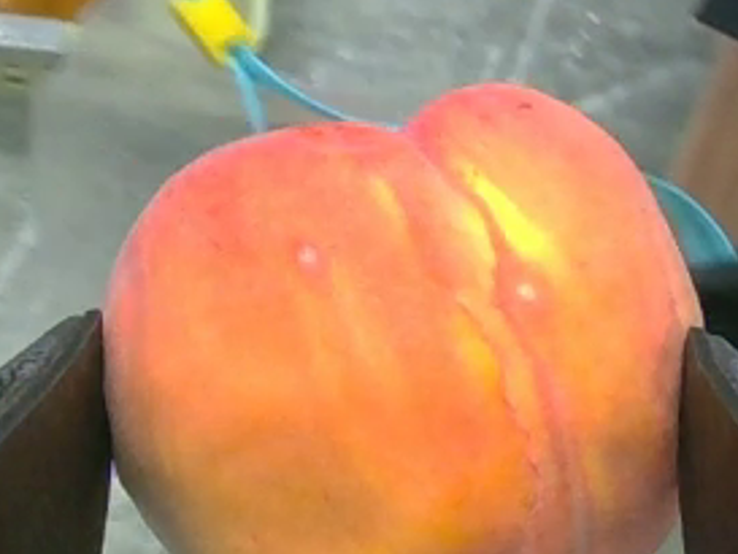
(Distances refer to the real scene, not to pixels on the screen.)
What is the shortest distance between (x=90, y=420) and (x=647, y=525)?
64mm

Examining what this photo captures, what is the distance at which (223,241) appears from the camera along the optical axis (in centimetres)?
12.7

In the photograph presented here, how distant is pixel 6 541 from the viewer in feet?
0.335

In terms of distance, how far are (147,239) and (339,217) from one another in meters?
0.024

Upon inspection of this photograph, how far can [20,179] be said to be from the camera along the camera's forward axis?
45.4 cm

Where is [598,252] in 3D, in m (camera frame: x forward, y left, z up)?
(0.130, -0.026, 0.003)

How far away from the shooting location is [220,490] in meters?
0.125

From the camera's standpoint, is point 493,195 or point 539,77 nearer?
point 493,195

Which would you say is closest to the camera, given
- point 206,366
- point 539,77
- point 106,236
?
point 206,366

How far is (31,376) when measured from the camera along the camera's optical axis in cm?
12.2

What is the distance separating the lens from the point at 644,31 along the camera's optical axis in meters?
0.542

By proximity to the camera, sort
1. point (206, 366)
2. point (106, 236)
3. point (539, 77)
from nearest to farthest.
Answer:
1. point (206, 366)
2. point (106, 236)
3. point (539, 77)

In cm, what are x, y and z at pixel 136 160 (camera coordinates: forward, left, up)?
(46.4, 9.0, 4.6)

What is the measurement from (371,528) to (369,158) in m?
0.041

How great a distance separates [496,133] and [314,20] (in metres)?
0.379

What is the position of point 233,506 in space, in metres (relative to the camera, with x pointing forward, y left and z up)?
(0.125, 0.014, -0.024)

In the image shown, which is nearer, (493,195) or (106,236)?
(493,195)

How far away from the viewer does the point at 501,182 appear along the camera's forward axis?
132 millimetres

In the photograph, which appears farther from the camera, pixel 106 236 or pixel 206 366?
pixel 106 236

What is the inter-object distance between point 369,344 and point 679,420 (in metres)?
0.039

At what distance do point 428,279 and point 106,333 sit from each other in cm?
3.8

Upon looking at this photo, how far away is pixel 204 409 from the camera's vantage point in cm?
12.4

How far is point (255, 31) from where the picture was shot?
0.402 meters
